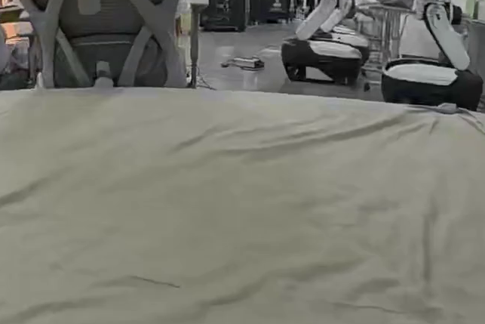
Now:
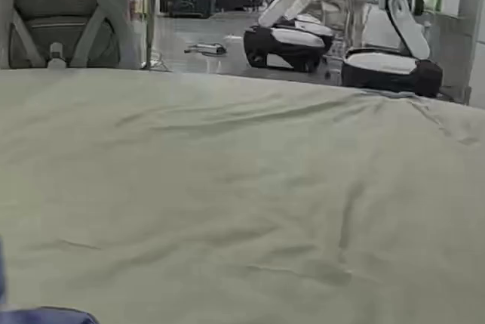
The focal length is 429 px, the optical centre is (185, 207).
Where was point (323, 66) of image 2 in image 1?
[362, 77]
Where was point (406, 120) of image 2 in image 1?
[462, 137]
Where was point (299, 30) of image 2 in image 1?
[336, 42]
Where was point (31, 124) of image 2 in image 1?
[85, 148]
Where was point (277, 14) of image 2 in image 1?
[314, 27]
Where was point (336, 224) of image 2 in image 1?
[415, 254]
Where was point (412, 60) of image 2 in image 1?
[453, 71]
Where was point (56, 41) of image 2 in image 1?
[102, 59]
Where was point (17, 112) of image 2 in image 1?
[69, 134]
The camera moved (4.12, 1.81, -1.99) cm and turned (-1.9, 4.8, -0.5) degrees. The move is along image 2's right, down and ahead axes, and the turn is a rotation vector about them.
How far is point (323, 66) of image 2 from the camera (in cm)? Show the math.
Match in image 1: (362, 77)
Lens distortion: too large to triangulate
Estimated depth: about 361.9 cm
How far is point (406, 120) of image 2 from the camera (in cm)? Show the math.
Match in image 1: (462, 137)
Lens distortion: too large to triangulate
Estimated depth: about 80.8 cm
